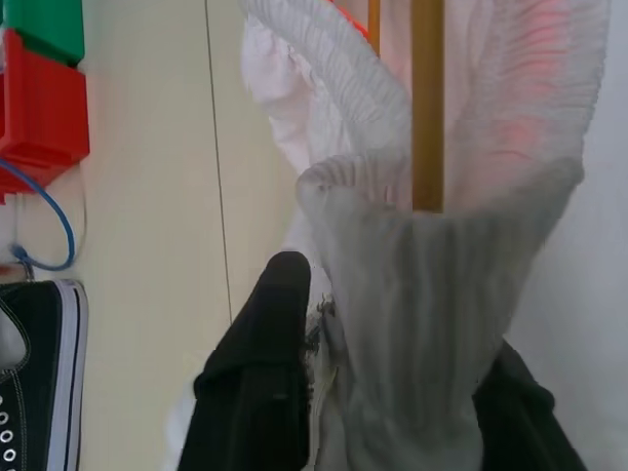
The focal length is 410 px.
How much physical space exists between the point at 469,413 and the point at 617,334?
0.108 m

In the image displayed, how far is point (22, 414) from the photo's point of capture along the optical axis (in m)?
0.384

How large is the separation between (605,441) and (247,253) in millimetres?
214

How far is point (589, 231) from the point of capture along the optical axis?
0.143 meters

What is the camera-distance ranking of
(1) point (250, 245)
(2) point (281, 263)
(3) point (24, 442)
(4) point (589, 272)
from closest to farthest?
(2) point (281, 263) < (4) point (589, 272) < (1) point (250, 245) < (3) point (24, 442)

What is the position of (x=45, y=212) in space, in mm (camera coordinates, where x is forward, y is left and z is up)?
(489, 328, 28)

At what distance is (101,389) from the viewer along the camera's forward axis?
384 mm

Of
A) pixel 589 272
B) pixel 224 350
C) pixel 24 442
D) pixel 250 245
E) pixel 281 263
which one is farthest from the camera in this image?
pixel 24 442

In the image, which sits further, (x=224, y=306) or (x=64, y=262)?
(x=64, y=262)

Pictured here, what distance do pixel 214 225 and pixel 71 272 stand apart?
0.780 ft

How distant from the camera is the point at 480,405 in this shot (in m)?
0.062

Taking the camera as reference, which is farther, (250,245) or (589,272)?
(250,245)

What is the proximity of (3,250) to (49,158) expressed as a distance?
0.650 feet

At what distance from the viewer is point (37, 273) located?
1.614 feet

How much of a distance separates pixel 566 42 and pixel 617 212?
0.273 feet

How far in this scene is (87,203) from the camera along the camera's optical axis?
0.431 m

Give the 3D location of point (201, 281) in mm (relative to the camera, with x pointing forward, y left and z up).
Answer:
(310, 86, -36)

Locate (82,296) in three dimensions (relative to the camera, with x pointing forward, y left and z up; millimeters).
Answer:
(412, 238, -62)

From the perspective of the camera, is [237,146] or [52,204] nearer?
[237,146]

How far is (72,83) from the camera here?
44.5cm

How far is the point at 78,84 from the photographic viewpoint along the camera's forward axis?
0.450 m

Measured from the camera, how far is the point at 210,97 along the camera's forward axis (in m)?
0.320

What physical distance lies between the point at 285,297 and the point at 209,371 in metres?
0.019
